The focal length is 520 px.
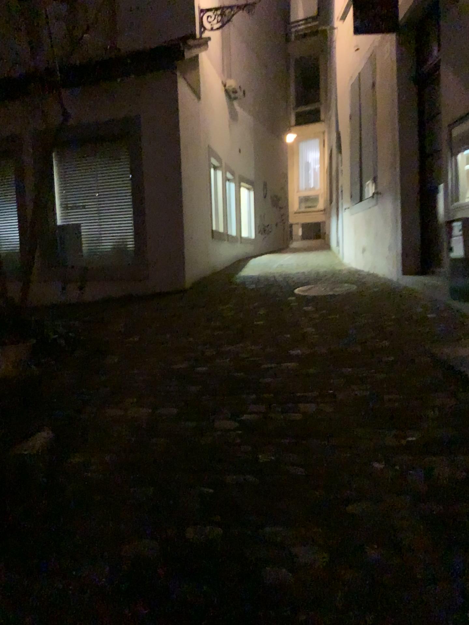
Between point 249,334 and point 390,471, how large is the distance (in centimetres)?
208

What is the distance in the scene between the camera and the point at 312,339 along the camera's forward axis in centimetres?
372

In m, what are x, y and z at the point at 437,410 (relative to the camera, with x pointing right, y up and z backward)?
(0.94, -0.48, -2.39)

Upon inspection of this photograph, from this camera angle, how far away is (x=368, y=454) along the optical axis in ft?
6.90

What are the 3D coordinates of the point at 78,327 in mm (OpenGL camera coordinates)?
(-1305, -181, -4359)

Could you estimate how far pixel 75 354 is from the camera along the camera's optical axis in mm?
3652

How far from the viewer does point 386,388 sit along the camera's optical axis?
9.00 ft

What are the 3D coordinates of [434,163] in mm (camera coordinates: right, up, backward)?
(1794, 1267, -4625)

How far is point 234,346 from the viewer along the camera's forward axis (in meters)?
3.66

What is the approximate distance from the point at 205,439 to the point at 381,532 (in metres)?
0.86

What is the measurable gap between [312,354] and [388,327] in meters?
0.79

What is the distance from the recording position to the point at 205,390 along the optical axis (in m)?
2.86

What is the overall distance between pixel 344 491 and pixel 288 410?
704 millimetres

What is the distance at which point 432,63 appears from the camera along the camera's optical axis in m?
4.57

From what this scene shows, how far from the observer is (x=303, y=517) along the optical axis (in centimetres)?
174

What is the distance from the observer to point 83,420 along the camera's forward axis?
2529 mm
